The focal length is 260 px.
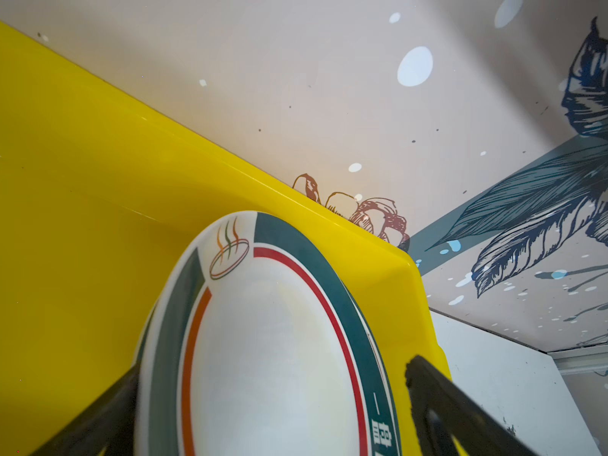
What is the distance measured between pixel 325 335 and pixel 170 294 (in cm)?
11.5

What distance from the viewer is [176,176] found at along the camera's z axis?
0.176 meters

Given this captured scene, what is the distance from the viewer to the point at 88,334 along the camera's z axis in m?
0.154

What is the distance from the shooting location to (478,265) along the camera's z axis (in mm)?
381

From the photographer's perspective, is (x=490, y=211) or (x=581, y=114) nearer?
(x=581, y=114)

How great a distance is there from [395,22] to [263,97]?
9.1cm

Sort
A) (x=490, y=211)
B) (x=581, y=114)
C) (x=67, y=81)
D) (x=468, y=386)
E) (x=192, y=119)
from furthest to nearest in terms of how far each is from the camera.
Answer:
(x=468, y=386) > (x=490, y=211) > (x=581, y=114) > (x=192, y=119) > (x=67, y=81)

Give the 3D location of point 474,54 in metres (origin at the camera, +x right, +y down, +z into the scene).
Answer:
(0.108, -0.105, 0.174)

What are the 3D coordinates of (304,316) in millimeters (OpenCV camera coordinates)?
(-1, 55, 175)

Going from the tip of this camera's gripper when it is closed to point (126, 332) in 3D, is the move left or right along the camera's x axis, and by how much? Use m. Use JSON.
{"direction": "left", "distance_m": 0.113}

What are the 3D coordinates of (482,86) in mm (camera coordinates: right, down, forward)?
(124, -93, 190)

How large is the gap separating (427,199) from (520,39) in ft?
0.440

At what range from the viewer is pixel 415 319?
0.231m

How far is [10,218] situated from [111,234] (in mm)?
58

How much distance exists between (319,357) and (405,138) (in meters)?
0.172

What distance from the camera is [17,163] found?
165 mm

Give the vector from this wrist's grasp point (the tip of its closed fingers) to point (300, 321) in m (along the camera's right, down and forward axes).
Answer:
(0.006, 0.009, 0.077)

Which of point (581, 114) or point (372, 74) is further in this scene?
point (581, 114)

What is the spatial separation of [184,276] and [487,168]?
0.882ft

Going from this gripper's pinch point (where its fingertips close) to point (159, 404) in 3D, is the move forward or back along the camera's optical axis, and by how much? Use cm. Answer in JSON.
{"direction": "back", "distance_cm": 2.1}

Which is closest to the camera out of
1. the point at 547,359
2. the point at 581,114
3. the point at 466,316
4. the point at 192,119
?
the point at 192,119

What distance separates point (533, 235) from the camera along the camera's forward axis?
0.333 metres

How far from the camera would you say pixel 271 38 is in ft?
0.511

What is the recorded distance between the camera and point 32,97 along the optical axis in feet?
0.443

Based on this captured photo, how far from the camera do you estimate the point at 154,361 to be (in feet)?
0.265

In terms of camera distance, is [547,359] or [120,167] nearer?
[120,167]

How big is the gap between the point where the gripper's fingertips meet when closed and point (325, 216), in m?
0.133
